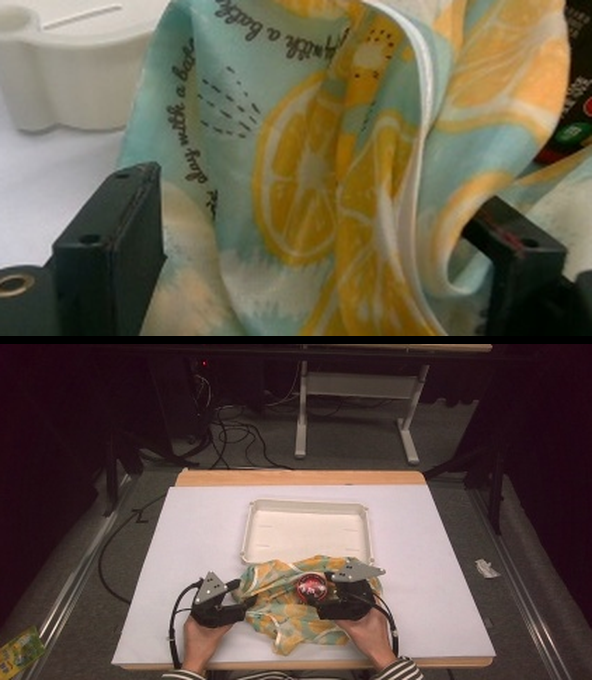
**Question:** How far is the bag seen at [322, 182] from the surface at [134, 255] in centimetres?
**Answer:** Approx. 4.8 cm

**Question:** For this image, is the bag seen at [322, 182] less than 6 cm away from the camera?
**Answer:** No

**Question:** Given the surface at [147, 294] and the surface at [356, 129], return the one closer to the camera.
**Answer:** The surface at [147, 294]

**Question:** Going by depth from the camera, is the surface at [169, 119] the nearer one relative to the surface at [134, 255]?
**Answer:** No

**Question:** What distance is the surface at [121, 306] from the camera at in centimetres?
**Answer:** Approx. 6.5 cm

